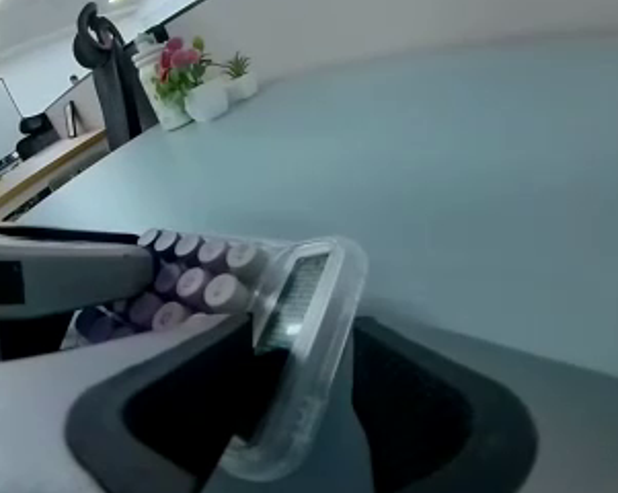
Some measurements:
How far away does point (165, 183) sit from the point where this was shot?
(A) 35.3 cm
(B) 163.3 cm
(C) 76.0 cm
(D) 16.4 cm
Answer: (A) 35.3 cm
Can you tell me which is farther away, point (372, 83) or point (395, 300)?
(A) point (395, 300)
(B) point (372, 83)
Answer: (B) point (372, 83)
How much extra distance from the camera does point (21, 194) have compared with point (405, 142)?
(A) 36.5 cm
(B) 108.8 cm
(C) 21.1 cm
(D) 63.0 cm
Answer: (D) 63.0 cm
How far is point (282, 1) from me, looking through this camera?
(A) 80.2 cm
(B) 48.8 cm
Answer: (B) 48.8 cm
Camera distance of point (534, 163)?
(A) 10.7 cm
(B) 17.9 cm
Answer: (B) 17.9 cm
Estimate the real-world distance between point (21, 194) and point (165, 183).
(A) 26.5 cm
(B) 52.2 cm
(C) 102.6 cm
(D) 13.5 cm
Answer: (C) 102.6 cm
Point (405, 142) and point (534, 163): distance?
(A) 32.6 cm
(B) 6.2 cm
(C) 10.8 cm
(D) 18.7 cm
Answer: (C) 10.8 cm
Estimate the true distance between point (282, 1) and point (372, 83).
(A) 115.2 cm
(B) 31.5 cm
(C) 16.4 cm
(D) 60.2 cm
Answer: (B) 31.5 cm
